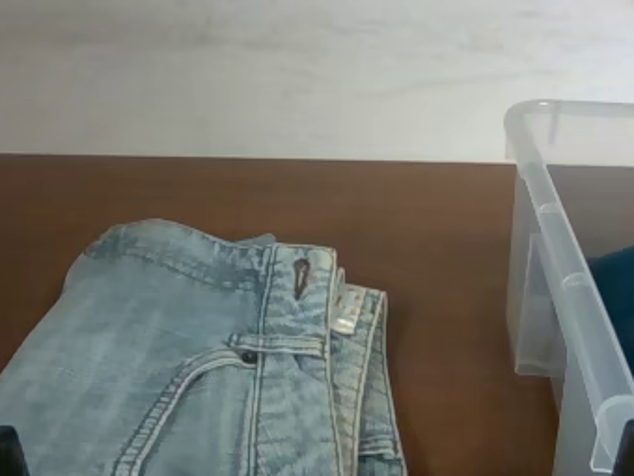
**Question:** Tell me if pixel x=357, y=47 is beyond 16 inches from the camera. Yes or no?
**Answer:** yes

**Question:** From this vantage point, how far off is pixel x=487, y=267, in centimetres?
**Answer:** around 45.4 centimetres

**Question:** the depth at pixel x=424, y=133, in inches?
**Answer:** around 24.2 inches

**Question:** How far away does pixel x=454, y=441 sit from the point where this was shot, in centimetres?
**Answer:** around 31.2 centimetres

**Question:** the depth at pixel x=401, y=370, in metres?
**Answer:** around 0.359 metres

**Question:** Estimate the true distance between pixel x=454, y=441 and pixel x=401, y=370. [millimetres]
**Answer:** around 58 millimetres

